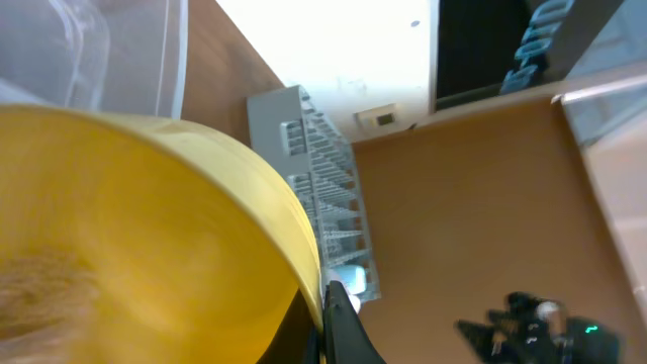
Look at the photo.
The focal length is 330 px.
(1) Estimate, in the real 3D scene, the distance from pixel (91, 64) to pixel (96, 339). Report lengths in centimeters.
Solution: About 27 cm.
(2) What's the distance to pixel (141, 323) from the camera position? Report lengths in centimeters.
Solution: The camera is 13 cm from pixel (141, 323).
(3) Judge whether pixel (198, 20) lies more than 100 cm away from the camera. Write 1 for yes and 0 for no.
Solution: 0
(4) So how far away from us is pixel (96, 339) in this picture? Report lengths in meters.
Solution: Looks like 0.12 m.
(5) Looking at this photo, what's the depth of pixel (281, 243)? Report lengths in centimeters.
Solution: 8 cm.
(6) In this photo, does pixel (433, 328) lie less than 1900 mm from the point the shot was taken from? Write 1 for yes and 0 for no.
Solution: 1
